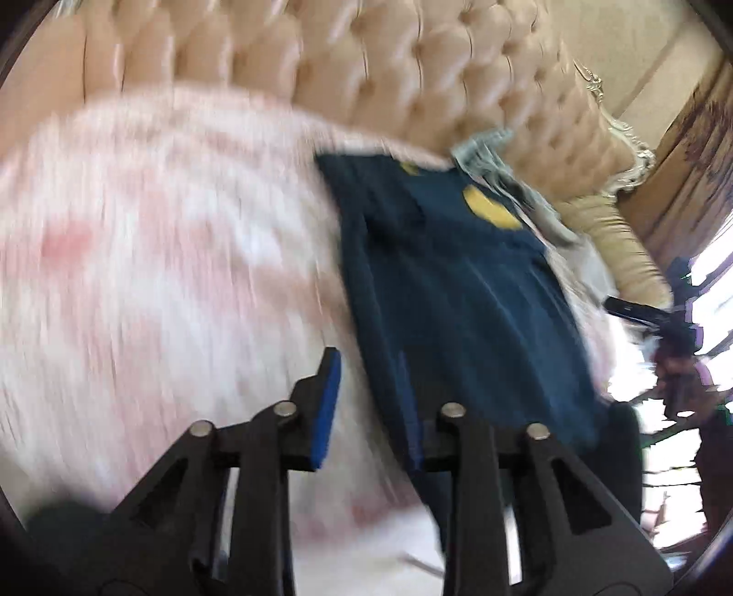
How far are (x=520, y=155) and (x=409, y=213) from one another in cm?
64.9

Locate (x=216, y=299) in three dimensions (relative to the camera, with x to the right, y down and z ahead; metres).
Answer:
(-0.095, 0.005, 0.157)

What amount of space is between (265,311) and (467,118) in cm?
67.4

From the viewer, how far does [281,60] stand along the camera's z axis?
388mm

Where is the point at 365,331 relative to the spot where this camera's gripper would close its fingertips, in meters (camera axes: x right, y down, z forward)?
(-0.003, -0.007, 0.060)

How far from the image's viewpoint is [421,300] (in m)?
0.236

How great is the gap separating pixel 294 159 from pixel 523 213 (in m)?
0.540

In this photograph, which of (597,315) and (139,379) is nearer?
(139,379)

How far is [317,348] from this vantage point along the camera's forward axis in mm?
177

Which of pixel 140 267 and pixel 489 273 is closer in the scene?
pixel 140 267

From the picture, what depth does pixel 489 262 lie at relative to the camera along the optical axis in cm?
30.8

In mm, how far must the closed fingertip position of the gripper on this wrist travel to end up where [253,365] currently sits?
69

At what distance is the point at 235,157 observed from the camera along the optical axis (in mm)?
280

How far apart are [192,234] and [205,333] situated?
0.274 feet

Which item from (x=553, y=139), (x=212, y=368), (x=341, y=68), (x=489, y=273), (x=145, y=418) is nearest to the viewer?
(x=145, y=418)

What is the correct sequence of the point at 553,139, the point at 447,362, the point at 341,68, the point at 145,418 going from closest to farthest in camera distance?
the point at 145,418 → the point at 447,362 → the point at 341,68 → the point at 553,139

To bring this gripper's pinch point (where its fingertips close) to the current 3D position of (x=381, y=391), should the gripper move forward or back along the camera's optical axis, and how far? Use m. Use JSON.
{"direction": "forward", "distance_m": 0.036}

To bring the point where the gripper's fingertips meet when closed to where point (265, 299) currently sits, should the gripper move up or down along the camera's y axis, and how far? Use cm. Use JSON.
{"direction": "up", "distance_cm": 3.0}

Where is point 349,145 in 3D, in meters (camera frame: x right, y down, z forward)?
(-0.036, -0.257, 0.453)

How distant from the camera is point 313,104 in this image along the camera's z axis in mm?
483

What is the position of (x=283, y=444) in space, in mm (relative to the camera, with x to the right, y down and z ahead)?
(-24, 42, 67)

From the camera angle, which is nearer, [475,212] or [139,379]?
[139,379]

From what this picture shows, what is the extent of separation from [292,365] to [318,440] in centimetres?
9.7

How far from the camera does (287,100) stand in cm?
46.3

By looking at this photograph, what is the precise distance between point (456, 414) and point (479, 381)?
0.483 ft

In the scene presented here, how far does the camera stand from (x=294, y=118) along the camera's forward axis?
42.0 centimetres

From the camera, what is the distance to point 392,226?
261 mm
